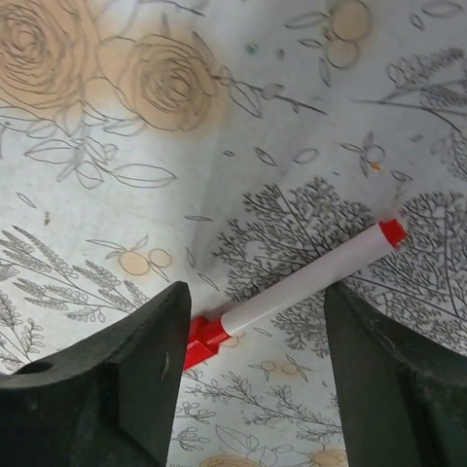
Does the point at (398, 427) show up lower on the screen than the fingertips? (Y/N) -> Y.
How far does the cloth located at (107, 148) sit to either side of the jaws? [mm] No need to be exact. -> Should be 47 mm left.
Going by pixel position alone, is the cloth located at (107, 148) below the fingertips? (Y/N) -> N.
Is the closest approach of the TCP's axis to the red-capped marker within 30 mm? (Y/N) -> N
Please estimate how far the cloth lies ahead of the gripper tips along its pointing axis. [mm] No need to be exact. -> Around 25 mm to go.
